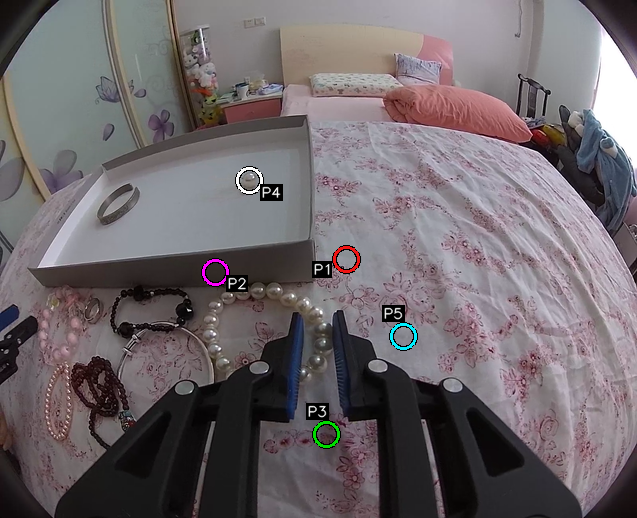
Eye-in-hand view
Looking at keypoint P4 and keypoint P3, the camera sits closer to keypoint P3.
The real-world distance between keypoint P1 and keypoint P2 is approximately eight centimetres.
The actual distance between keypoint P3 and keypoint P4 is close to twenty centimetres.
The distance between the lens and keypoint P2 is thirteen centimetres.
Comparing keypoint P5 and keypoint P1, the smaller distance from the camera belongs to keypoint P5.
